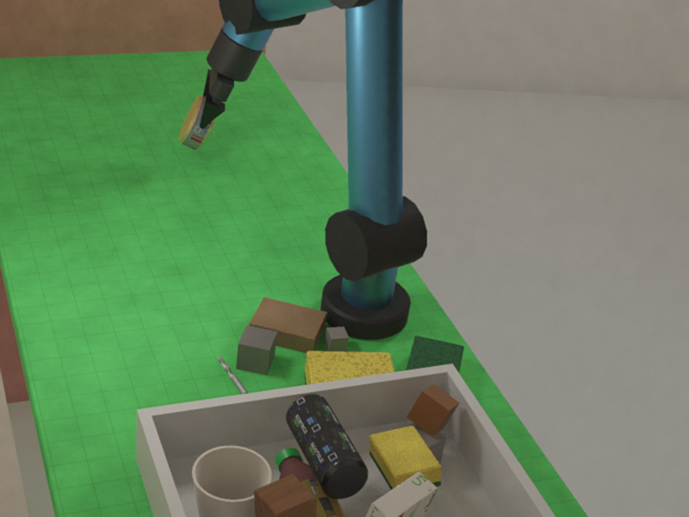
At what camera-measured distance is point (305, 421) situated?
1.316 meters

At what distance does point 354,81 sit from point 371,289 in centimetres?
29.2

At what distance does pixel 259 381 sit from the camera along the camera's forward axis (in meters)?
1.523

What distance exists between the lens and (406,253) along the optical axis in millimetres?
1581

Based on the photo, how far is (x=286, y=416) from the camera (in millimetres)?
1354

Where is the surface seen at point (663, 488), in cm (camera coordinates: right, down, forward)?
(73.5, 52.9, 270.7)

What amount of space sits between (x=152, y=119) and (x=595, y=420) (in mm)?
1397

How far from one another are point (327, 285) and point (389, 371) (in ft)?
0.666

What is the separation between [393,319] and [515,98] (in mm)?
2928

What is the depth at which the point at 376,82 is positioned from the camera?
1.480m

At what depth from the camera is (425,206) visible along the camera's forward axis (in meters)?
3.656

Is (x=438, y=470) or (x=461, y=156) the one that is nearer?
(x=438, y=470)

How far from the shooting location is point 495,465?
1365 millimetres

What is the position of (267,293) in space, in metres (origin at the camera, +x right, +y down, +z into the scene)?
(-0.111, 0.050, 1.689)

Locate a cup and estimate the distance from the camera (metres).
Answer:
[229, 481], 1.313 metres

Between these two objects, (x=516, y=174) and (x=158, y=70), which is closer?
(x=158, y=70)

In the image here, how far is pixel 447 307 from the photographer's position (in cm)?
321.2

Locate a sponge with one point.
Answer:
(403,457)

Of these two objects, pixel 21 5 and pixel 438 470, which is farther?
pixel 21 5
